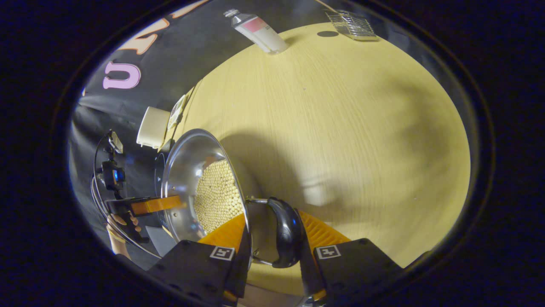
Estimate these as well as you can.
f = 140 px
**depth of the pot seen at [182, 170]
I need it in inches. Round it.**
Approximately 10 in

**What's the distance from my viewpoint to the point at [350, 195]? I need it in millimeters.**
Approximately 129 mm

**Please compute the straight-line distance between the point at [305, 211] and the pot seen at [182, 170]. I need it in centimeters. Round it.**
Approximately 26 cm

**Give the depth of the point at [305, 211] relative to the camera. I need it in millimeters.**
Approximately 153 mm

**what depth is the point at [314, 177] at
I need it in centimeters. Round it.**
Approximately 16 cm

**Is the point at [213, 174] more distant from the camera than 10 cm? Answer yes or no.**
Yes

